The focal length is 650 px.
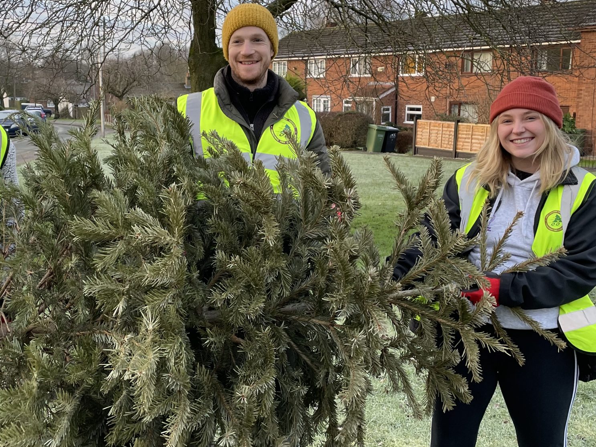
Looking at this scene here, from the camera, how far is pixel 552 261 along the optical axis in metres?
2.74

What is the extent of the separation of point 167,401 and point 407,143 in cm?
2886

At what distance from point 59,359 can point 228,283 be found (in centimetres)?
51

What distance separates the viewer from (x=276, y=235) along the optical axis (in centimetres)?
184

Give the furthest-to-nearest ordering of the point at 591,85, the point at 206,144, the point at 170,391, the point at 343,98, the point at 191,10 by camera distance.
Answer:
the point at 591,85
the point at 343,98
the point at 191,10
the point at 206,144
the point at 170,391

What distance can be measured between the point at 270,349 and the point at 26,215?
0.88m

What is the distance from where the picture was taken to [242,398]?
1.76 metres

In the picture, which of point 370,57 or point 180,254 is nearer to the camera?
point 180,254

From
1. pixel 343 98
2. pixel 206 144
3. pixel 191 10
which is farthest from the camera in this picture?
pixel 343 98

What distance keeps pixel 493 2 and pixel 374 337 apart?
321 inches

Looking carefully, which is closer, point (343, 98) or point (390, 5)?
point (390, 5)

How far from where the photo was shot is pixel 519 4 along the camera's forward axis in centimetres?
873

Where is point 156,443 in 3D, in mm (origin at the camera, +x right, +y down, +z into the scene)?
(-387, 599, 1751)

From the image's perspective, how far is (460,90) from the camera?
8.90 m

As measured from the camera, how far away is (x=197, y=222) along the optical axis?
6.68ft

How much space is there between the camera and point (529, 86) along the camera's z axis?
9.64ft

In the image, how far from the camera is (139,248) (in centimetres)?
169

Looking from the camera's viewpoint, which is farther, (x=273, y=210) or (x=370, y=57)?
(x=370, y=57)

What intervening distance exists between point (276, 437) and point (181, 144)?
3.15 ft

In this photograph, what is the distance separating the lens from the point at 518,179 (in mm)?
3016

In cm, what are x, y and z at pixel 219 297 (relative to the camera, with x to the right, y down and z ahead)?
(-22, 20, 178)

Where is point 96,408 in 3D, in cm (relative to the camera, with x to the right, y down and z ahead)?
(-59, 54, 185)

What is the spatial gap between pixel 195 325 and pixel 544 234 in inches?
66.2
